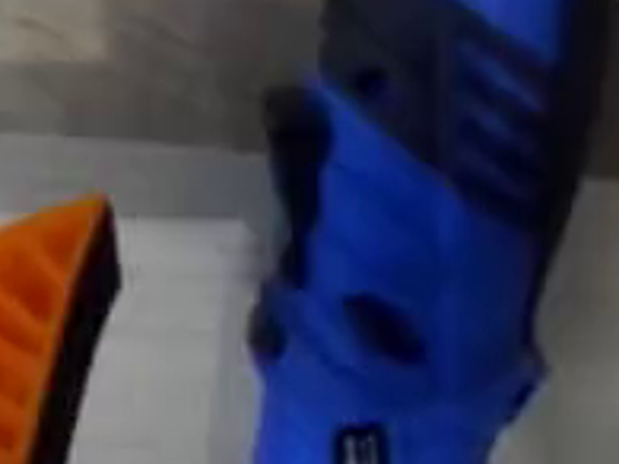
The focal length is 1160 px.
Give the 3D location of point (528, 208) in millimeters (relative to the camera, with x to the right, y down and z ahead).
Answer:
(35, -4, 186)

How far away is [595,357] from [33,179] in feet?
0.397

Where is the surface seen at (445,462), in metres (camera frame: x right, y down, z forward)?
(0.025, 0.042, 0.210)

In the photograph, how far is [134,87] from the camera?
8.53 inches

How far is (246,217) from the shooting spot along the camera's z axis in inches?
9.07

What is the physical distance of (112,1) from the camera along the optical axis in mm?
208

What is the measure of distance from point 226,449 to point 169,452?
0.013 meters

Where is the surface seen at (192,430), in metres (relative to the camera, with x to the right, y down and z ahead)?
(-0.026, 0.044, 0.260)

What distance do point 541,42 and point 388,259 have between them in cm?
4.3

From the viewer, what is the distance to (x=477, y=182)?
0.592ft

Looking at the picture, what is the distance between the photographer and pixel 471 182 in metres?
0.180

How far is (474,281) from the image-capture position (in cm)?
19.0

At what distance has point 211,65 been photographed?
21.4cm

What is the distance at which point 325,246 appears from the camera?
0.628ft

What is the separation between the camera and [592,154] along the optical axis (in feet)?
0.720

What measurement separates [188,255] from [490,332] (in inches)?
2.70
